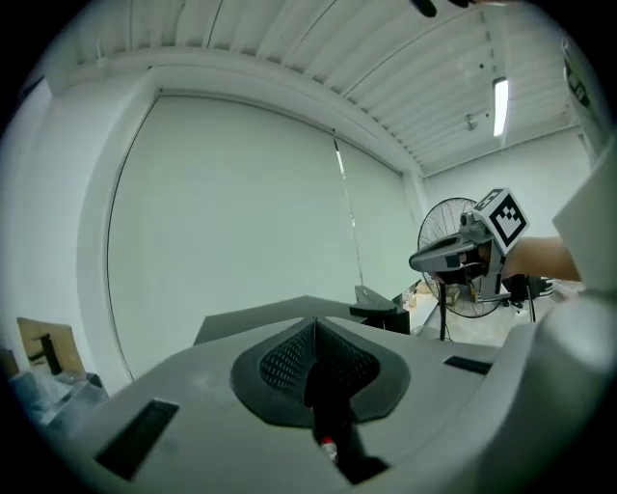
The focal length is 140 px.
Looking at this photo, would you say point (313, 180) is nearer to the camera than point (199, 165)?
No
Along the viewing direction, how far away is point (228, 276)? I need it in centimetres. Digits only.
69.0
Could you figure out which of point (204, 297) and point (272, 185) is farther away?
point (272, 185)
